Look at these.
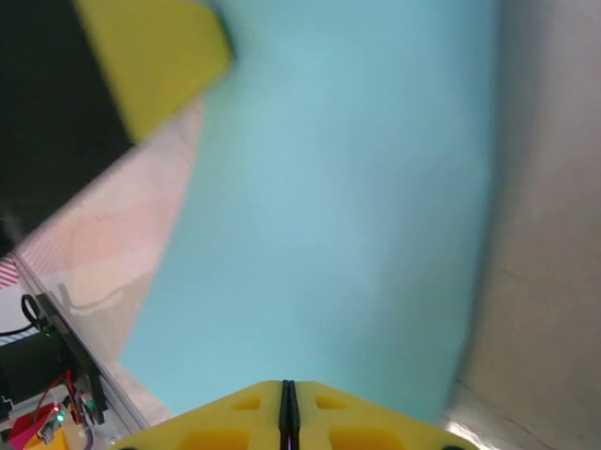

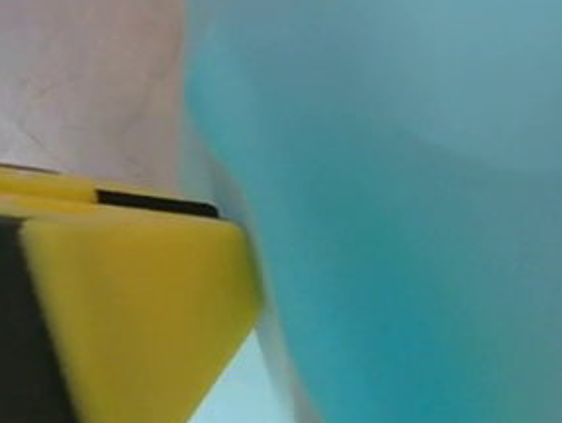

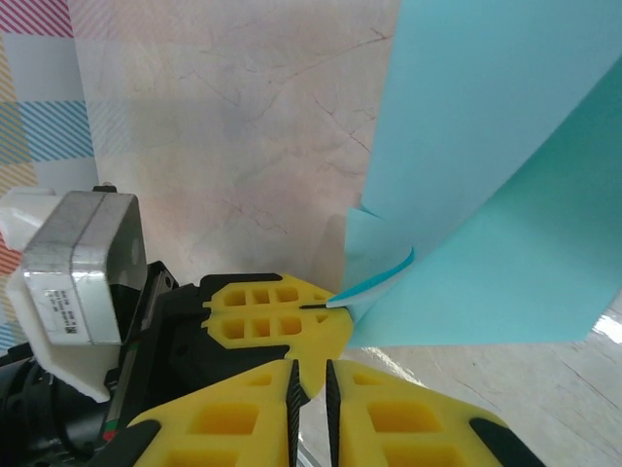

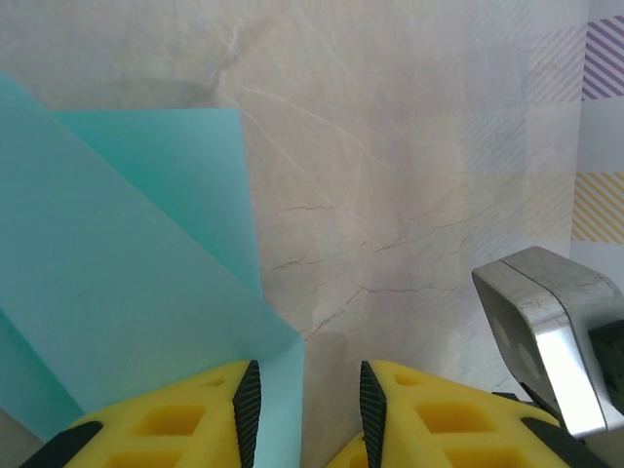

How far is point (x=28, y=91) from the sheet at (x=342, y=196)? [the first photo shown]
approximately 6.9 cm
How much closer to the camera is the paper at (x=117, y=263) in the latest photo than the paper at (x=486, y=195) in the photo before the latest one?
5.3 cm
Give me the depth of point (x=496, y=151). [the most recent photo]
approximately 24.0 cm
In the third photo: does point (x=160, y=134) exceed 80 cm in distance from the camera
no
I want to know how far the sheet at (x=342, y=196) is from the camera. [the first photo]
approximately 10.1 cm
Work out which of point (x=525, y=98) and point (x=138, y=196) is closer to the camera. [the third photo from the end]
point (x=525, y=98)
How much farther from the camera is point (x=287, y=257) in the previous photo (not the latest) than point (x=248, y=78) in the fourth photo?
12.7 cm
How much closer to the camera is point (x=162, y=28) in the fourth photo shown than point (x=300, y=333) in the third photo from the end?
5.8 cm
